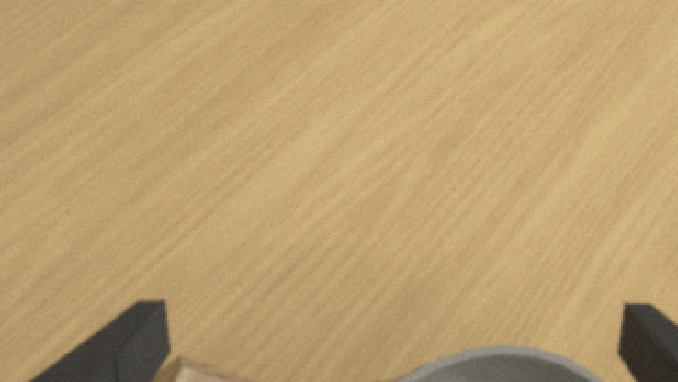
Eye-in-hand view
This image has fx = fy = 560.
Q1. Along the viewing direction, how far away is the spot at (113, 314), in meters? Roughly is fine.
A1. Around 0.20 m.

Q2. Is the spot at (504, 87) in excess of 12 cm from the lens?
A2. yes

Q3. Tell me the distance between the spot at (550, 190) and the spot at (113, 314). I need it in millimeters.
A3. Straight line: 189 mm.

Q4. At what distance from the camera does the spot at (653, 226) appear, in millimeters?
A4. About 273 mm from the camera.

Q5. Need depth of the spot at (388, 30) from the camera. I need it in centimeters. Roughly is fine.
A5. Close to 24 cm.

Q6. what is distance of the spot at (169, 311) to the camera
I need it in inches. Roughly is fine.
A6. Maybe 8 in.

